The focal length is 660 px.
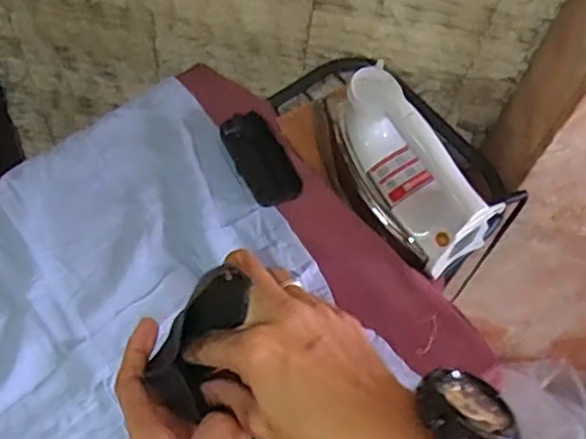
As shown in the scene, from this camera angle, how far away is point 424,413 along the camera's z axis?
303 millimetres

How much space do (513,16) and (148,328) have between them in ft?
1.808

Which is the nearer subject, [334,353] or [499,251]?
[334,353]

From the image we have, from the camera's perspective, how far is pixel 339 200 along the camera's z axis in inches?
27.95

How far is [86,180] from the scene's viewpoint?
0.661 metres

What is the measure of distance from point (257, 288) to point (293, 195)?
35.3 centimetres

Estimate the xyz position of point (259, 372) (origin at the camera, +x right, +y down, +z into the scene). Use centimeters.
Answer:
(-1.6, 7.4, 31.5)

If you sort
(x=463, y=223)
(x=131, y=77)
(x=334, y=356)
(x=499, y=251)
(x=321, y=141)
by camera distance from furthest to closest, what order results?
(x=131, y=77), (x=499, y=251), (x=321, y=141), (x=463, y=223), (x=334, y=356)

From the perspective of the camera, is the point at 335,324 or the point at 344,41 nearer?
the point at 335,324

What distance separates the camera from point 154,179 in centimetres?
67.0

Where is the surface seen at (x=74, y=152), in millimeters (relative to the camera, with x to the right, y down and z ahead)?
(-227, -70, 673)

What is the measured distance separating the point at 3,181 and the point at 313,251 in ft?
1.055

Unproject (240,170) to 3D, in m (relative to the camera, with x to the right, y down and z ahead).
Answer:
(-0.055, -0.052, 0.690)

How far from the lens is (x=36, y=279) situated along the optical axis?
1.982 ft

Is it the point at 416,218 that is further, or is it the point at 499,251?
the point at 499,251

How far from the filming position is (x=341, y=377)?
12.35 inches

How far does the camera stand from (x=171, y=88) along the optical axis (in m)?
0.734

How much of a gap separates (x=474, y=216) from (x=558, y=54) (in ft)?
0.670

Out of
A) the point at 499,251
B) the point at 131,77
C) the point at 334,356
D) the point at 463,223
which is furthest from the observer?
the point at 131,77

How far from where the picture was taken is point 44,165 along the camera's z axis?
66.2 cm

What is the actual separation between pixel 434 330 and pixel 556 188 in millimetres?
219

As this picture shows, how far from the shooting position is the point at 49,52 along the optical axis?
925mm

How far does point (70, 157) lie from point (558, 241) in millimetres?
576
